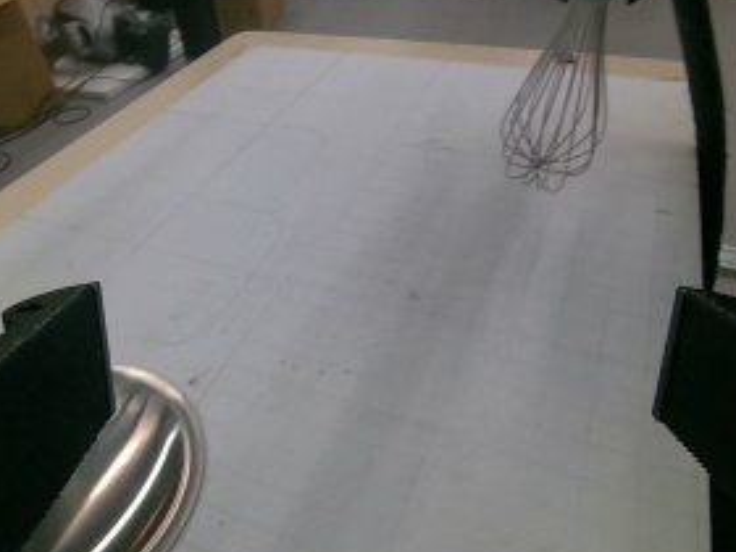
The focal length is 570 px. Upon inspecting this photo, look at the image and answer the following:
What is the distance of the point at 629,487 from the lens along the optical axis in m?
0.271

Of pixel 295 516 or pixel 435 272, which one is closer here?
pixel 295 516

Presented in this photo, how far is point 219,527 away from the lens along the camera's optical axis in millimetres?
260

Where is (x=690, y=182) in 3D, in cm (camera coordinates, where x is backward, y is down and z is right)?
(-45.5, -7.2, 24.6)

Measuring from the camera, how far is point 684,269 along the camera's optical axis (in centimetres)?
38.1

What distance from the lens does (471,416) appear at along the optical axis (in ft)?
0.991

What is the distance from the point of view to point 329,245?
414 millimetres

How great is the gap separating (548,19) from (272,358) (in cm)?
266.6

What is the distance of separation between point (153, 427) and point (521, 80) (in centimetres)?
50.7

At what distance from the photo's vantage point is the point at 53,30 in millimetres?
2295

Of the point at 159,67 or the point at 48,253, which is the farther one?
the point at 159,67

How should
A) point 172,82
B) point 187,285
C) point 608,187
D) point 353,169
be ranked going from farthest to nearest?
1. point 172,82
2. point 353,169
3. point 608,187
4. point 187,285

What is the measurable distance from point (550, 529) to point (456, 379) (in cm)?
8.9

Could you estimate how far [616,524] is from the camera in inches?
10.18

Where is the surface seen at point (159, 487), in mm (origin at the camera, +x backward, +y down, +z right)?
(-270, 103, -102)

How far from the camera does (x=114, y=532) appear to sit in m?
0.254

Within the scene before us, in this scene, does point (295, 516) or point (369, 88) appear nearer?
point (295, 516)

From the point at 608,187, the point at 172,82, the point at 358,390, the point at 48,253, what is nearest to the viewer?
the point at 358,390

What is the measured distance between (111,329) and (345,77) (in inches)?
16.05

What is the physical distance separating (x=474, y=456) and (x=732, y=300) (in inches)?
8.42

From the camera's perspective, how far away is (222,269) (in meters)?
0.398

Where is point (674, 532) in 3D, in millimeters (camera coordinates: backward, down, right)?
(-256, 111, 132)

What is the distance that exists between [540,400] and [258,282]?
0.631 feet
